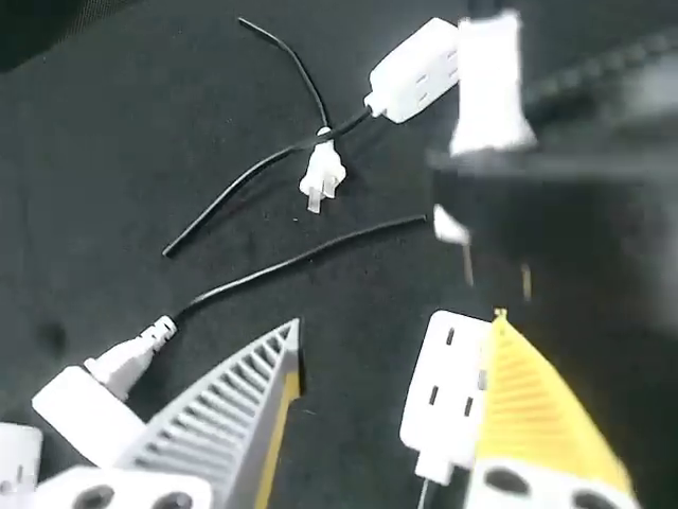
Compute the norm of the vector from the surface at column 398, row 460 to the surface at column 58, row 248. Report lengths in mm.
They're about 205 mm apart.
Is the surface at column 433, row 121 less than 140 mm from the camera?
no
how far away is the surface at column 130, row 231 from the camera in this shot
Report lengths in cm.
About 25.6 cm.
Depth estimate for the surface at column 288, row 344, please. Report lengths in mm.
It's roughly 110 mm from the lens.
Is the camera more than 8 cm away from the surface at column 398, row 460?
yes
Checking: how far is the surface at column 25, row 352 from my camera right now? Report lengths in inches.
Estimated at 9.2 in.
